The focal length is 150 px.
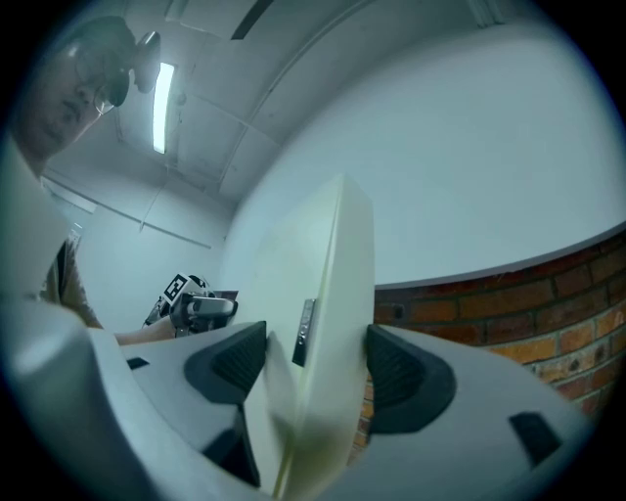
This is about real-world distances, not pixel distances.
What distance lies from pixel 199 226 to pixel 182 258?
24.25 inches

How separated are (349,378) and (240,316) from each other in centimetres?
12.4

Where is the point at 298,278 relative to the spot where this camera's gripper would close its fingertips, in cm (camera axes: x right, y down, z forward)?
(-0.4, -3.4, -0.5)

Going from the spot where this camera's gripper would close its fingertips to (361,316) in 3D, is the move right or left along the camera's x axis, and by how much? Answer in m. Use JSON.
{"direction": "right", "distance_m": 0.038}

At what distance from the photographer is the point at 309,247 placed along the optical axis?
0.108 metres

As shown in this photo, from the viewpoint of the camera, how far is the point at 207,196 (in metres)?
2.300

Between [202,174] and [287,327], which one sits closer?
[287,327]

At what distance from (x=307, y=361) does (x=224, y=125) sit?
2.281 metres

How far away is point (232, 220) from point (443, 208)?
9.410 feet

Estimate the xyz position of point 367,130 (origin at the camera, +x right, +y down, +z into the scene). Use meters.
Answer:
(0.203, -0.463, 0.456)

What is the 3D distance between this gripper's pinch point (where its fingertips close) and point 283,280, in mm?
35

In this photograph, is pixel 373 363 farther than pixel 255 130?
No

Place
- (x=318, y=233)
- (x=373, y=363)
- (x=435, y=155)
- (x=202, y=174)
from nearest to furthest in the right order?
(x=373, y=363) → (x=318, y=233) → (x=435, y=155) → (x=202, y=174)

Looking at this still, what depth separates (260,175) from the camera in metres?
1.724

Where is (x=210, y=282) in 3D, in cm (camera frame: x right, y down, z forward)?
(-171.9, 51.7, 213.1)

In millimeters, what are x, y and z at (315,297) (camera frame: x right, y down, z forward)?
(1, 27, 83)

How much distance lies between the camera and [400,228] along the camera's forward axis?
271 millimetres

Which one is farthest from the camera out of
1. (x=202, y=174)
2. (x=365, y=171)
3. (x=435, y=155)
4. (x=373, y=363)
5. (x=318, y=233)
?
(x=202, y=174)

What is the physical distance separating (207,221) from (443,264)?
300.3 cm

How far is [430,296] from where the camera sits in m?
0.295

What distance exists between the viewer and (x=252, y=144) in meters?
1.500

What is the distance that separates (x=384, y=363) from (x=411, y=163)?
402mm

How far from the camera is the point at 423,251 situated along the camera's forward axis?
22.5 cm

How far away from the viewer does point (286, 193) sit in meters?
0.820

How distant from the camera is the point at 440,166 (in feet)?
0.756

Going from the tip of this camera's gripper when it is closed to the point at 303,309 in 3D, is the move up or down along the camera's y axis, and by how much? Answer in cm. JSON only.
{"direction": "up", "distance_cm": 1.9}
